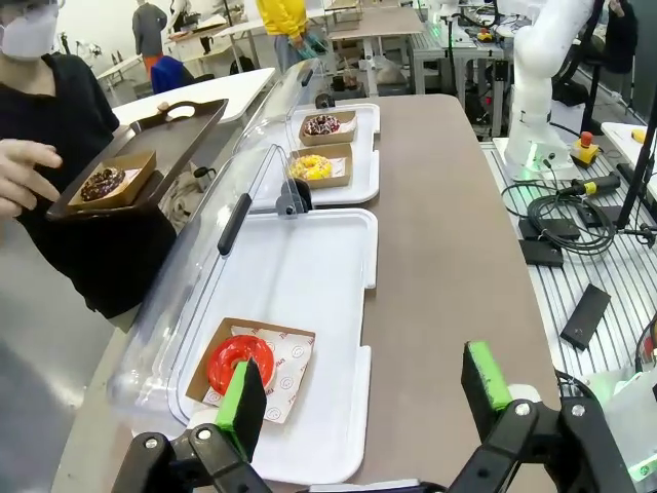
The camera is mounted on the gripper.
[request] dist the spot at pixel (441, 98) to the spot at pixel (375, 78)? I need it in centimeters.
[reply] 140.3
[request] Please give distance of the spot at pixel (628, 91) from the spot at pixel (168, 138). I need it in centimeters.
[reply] 382.2
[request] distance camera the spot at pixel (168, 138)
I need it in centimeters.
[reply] 66.4
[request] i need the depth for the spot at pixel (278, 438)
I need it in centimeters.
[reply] 40.3
